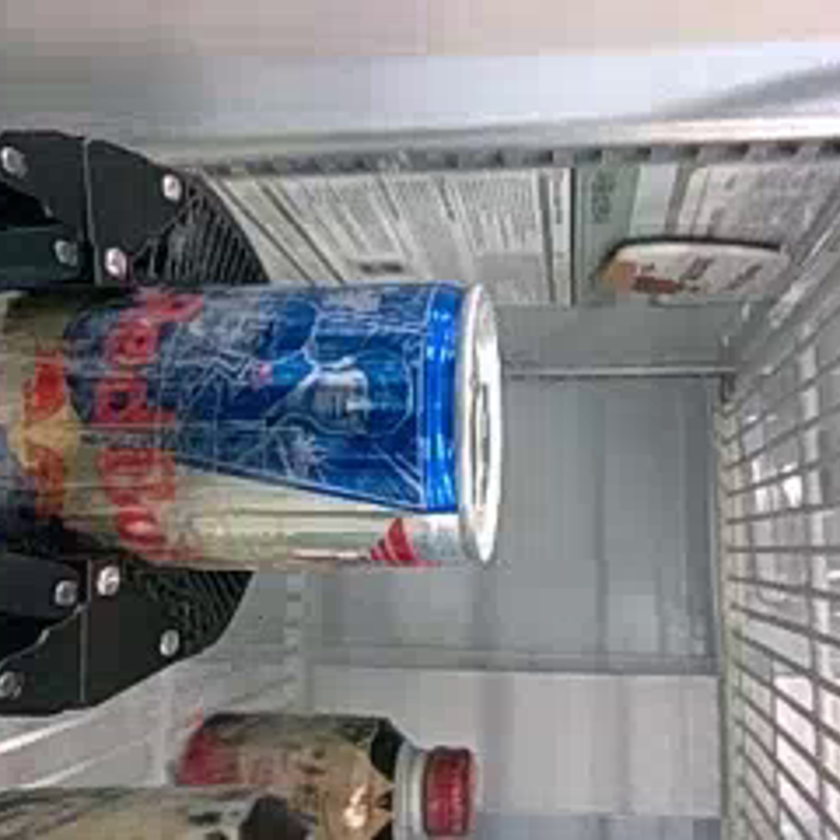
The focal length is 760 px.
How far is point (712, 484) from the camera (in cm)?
50.2
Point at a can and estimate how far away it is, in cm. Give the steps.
Location: (236, 428)
Edges: (185, 292), (185, 565)
Apparent size = 565 - 292 = 273 px
Physical size ≈ 5.0 cm
Distance = focal length * physical size / apparent size = 760 * 5.0 / 273 = 13.9 cm
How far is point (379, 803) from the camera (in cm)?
32.4
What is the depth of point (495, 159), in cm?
22.6
